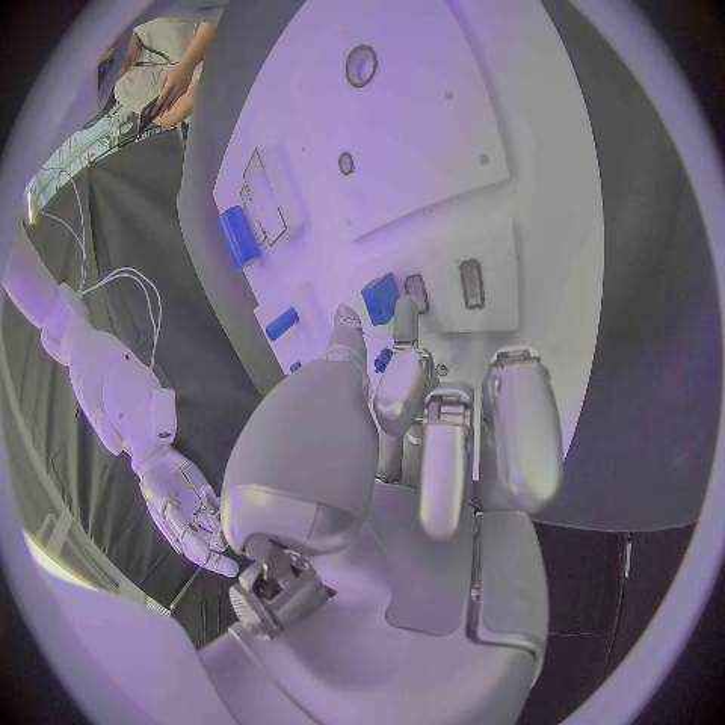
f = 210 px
Find a tape measure and give the pixel. Write "N/A" for anything that's not in the picture.
N/A

Depth to the point at (493, 175), please. Roughly is fine.
7cm.

